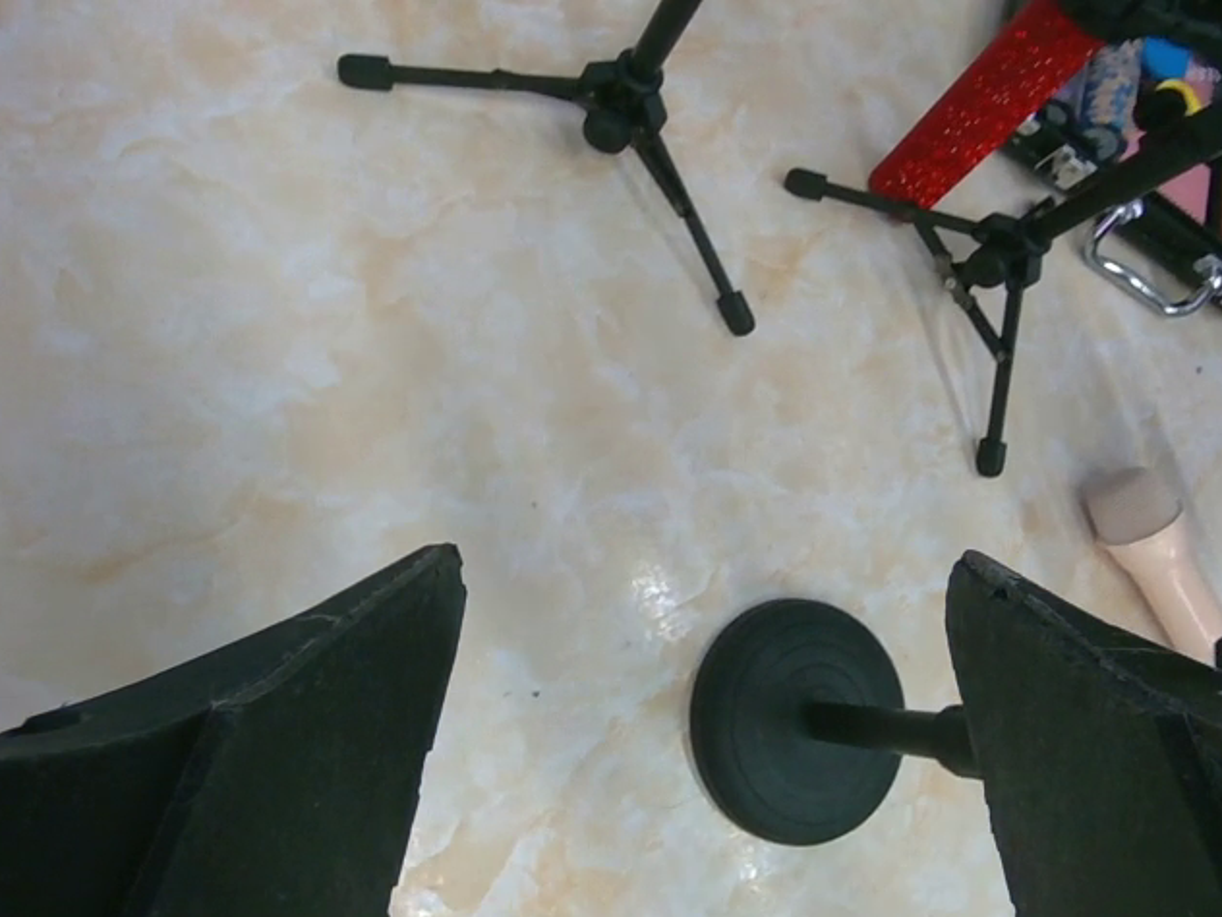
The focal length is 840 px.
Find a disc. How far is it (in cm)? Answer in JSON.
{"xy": [793, 656], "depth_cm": 38.2}
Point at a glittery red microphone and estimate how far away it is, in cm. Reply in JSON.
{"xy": [1039, 53], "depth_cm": 37.1}
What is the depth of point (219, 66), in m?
0.341
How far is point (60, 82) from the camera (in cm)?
31.5
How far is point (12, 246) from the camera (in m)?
0.297
